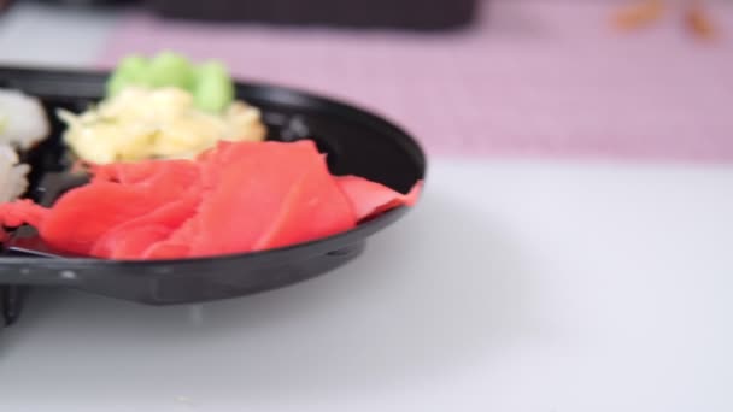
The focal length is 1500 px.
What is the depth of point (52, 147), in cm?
40.2
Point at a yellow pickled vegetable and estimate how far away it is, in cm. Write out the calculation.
Pixel: (156, 125)
Endpoints: (66, 130), (262, 123)
Apparent size = sqrt((262 - 66)^2 + (130 - 123)^2) = 196 px
True size: about 5.2 cm
Distance from the camera = focal length * true size / apparent size = 1500 * 5.2 / 196 = 39.8 cm
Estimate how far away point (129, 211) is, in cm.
34.4
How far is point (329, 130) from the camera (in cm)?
41.5
